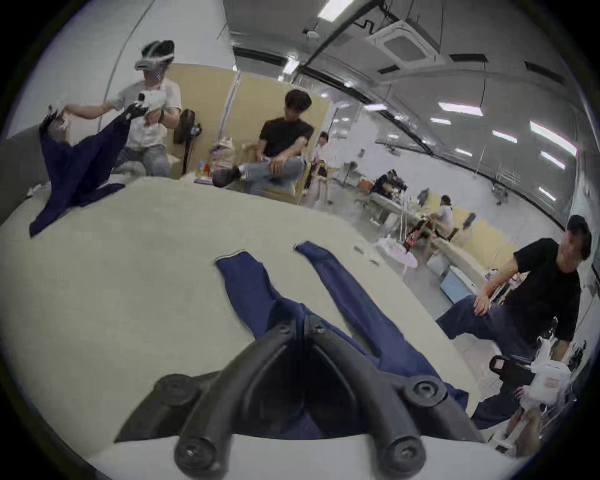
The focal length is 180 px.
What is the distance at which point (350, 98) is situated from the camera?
5.701 metres

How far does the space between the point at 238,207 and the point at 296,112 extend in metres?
1.005

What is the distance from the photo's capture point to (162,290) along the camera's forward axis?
0.870 feet

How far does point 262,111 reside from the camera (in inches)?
56.61

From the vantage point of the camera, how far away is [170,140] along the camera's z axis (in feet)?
3.984

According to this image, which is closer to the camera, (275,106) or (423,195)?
(275,106)

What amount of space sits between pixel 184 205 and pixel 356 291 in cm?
64.9

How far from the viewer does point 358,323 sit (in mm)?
363

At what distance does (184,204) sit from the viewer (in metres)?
0.568

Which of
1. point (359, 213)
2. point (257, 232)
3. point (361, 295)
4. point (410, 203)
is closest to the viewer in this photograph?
point (361, 295)

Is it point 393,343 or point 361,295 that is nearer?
point 393,343

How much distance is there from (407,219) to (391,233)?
44.2 cm

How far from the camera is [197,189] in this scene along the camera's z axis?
2.367 feet

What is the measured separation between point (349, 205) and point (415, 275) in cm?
250.4

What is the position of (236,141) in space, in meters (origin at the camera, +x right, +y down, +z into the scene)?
(-0.645, -1.009, 1.540)

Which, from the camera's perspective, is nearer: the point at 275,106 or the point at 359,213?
the point at 275,106

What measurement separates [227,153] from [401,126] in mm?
8355

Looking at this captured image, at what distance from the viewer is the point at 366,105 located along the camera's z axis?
5.333 meters

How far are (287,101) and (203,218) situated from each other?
45.58 inches

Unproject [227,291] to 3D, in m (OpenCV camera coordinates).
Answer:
(-0.146, 0.102, 0.330)

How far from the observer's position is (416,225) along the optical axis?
10.369 feet

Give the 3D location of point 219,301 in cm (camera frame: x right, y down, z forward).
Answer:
(-15.4, 11.7, 30.5)

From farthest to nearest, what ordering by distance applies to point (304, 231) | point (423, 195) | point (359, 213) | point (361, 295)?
point (423, 195) → point (359, 213) → point (304, 231) → point (361, 295)
